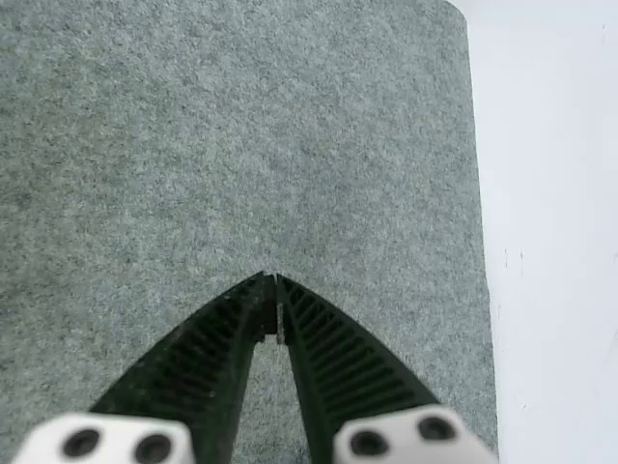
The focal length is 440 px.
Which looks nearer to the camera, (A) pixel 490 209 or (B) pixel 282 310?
(B) pixel 282 310

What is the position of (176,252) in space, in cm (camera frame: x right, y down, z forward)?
(-7.5, 1.6, 26.0)

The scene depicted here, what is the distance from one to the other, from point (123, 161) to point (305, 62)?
0.157 metres

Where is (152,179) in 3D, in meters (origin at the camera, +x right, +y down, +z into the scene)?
(-0.090, -0.028, 0.262)

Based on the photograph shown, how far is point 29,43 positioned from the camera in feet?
0.806

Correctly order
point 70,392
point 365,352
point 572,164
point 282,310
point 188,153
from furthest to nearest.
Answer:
point 572,164
point 188,153
point 70,392
point 282,310
point 365,352

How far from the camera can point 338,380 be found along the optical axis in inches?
3.62

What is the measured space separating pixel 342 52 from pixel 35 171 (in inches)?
9.33

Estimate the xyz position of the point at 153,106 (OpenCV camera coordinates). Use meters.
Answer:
(-0.093, -0.074, 0.272)

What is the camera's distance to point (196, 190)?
0.899 feet

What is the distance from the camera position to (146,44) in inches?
10.95

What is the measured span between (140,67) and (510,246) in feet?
1.051

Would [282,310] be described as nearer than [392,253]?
Yes

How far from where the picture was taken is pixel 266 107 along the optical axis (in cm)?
30.9

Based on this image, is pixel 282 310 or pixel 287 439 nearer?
pixel 282 310

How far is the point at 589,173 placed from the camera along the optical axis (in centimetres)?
34.6

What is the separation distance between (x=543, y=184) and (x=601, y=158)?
0.045m

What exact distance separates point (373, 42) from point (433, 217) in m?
0.156

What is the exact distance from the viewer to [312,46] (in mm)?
338

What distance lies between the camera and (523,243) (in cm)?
37.2

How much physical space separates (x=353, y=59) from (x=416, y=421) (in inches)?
12.84

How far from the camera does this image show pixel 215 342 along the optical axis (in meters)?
0.104

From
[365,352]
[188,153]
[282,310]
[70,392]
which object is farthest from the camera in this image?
[188,153]
